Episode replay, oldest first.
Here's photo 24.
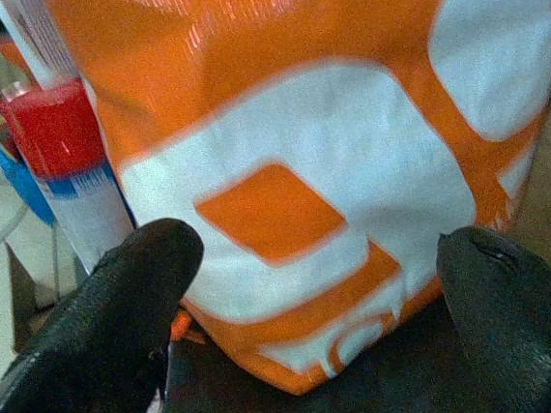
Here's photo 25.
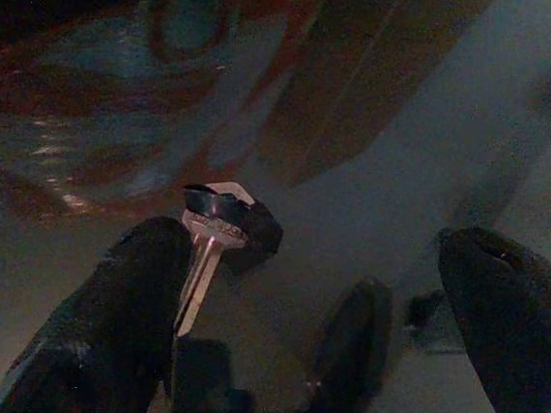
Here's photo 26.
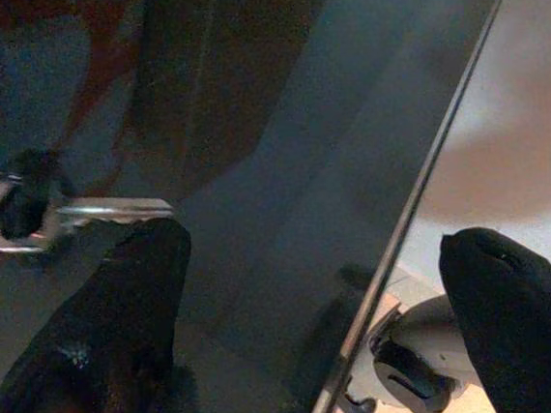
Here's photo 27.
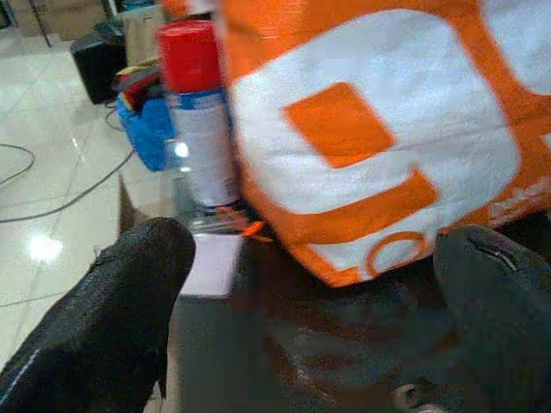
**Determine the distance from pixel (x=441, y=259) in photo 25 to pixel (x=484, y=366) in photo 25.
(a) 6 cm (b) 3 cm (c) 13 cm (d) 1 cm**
(b)

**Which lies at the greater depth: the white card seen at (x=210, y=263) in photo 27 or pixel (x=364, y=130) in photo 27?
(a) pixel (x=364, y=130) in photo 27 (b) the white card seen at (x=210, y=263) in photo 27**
(b)

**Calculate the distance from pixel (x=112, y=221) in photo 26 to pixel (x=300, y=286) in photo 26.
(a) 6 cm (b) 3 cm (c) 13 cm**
(a)

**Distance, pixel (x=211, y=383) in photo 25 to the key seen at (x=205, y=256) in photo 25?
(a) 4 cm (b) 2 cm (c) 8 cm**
(a)

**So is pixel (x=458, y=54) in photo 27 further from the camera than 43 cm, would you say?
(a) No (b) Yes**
(a)

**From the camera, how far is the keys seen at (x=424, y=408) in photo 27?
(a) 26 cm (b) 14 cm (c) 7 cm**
(a)

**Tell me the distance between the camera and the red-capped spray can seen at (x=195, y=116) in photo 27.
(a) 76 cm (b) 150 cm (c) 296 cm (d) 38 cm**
(d)

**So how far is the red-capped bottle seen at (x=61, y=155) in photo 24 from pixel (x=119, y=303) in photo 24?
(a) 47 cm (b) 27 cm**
(b)

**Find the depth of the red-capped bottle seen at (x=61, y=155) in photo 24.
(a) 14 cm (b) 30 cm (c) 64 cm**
(b)

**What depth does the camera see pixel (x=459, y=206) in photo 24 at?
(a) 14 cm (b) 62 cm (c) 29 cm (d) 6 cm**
(c)

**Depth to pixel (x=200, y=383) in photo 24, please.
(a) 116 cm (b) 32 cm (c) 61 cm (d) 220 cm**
(b)

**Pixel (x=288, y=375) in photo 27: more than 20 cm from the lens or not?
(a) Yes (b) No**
(a)

